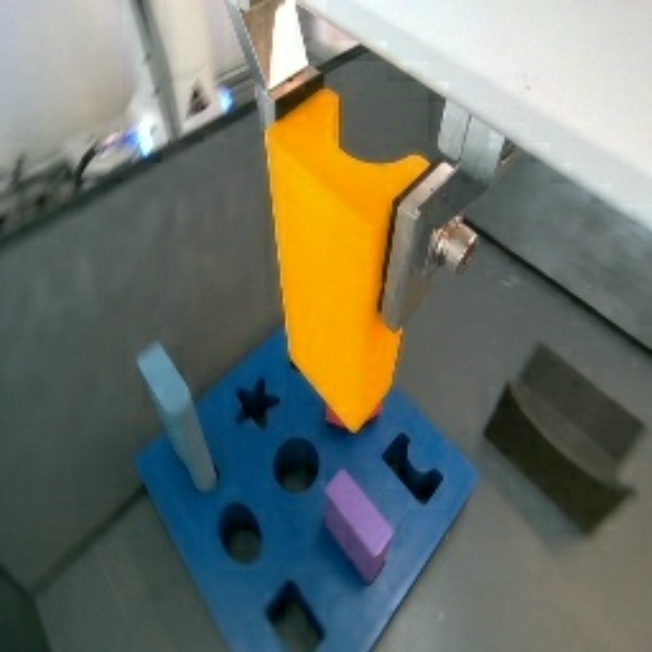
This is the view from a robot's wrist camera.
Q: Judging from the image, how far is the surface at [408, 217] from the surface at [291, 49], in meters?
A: ~0.066 meters
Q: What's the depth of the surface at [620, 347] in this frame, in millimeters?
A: Estimated at 505 millimeters.
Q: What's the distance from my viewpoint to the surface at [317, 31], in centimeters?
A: About 97.6 centimeters from the camera.
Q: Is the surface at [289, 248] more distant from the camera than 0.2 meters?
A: no
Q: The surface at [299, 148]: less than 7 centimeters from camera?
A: no
